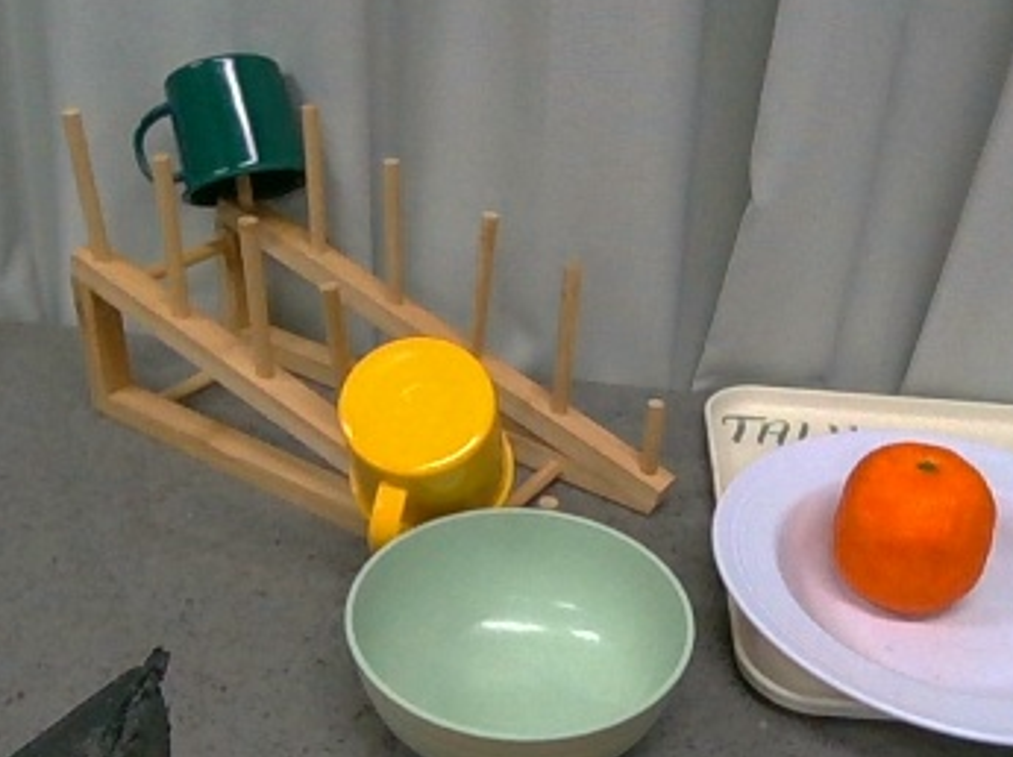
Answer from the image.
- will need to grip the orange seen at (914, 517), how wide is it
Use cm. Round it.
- 7 centimetres.
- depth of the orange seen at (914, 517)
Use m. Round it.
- 0.53 metres.
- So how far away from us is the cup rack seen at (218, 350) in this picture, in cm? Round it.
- 60 centimetres.
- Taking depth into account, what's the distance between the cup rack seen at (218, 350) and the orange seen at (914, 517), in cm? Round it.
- 35 centimetres.
